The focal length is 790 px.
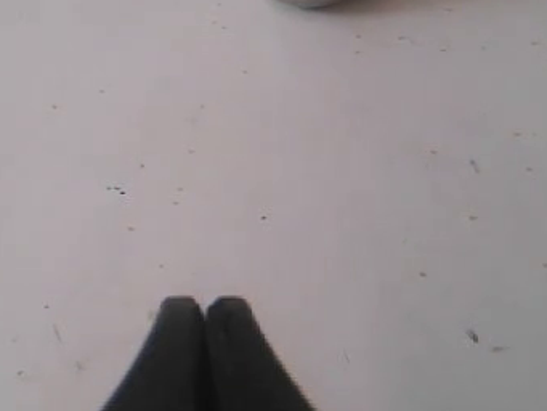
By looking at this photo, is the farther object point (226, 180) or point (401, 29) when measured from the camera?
point (401, 29)

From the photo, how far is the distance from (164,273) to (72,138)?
10.8cm

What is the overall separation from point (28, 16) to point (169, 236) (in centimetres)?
22.1

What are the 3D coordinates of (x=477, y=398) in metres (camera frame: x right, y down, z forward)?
(0.067, 0.063, 0.278)

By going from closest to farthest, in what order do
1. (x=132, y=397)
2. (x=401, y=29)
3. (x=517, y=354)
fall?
(x=132, y=397)
(x=517, y=354)
(x=401, y=29)

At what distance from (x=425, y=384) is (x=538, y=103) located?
167 mm

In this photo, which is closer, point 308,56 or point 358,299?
point 358,299

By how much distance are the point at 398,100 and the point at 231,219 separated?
111mm

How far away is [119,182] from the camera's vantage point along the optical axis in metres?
0.365

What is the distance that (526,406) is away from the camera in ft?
0.904

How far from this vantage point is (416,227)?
1.092 ft

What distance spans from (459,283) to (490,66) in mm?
143

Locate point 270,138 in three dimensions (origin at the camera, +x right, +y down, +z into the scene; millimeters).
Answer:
(-1, -32, 379)

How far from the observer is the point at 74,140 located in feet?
1.279

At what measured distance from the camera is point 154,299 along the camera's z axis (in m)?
0.300

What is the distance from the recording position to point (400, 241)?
32.7 centimetres

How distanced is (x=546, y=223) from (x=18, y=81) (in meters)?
0.281

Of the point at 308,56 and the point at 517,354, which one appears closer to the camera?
the point at 517,354

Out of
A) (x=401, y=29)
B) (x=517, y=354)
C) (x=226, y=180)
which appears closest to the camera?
(x=517, y=354)

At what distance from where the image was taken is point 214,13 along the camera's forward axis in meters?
0.462

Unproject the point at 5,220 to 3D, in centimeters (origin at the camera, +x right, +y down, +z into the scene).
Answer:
(-12.2, 0.7, 35.2)

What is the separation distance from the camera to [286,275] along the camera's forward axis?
1.044 feet

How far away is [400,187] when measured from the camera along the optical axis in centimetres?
35.1
